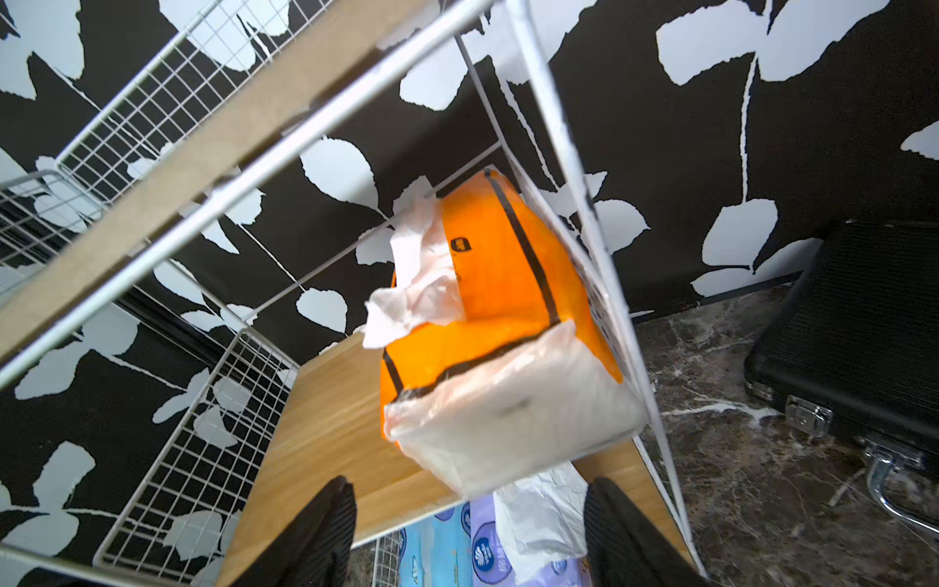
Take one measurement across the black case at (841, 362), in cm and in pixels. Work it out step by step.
Actual size ≈ 20.7 cm
Edge pixels: (841, 224), (841, 439)
Size in the image = 439 - 224 = 215 px
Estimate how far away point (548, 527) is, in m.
0.285
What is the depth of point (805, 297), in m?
0.318
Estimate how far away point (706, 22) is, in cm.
27.7
